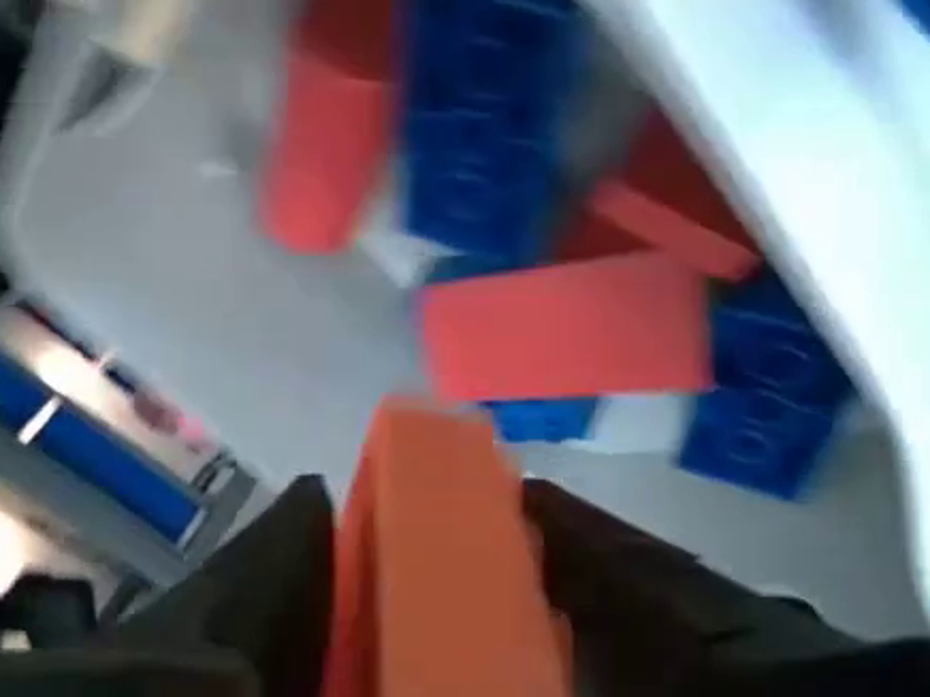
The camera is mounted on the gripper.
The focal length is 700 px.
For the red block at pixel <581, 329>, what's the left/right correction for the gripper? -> Right 3.9 centimeters
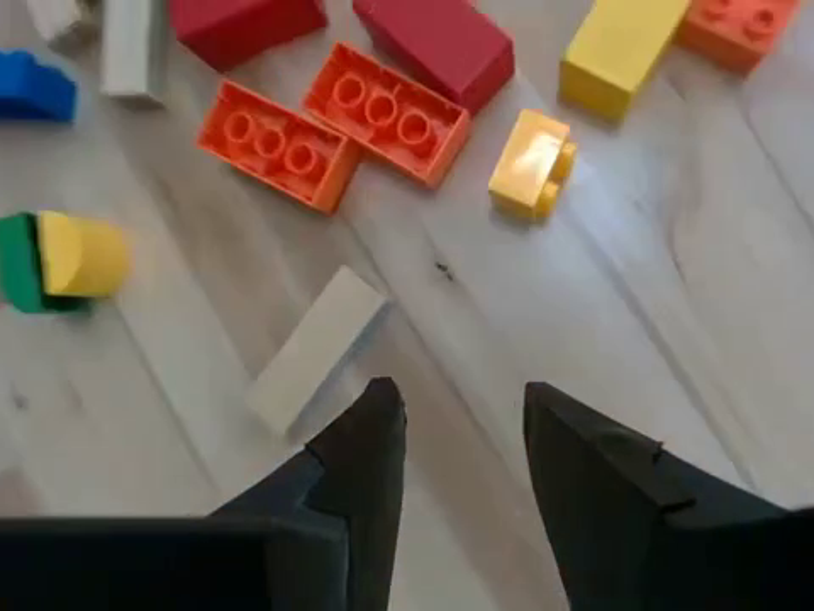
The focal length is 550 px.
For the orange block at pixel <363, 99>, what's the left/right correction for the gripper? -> Left 3.2 centimeters
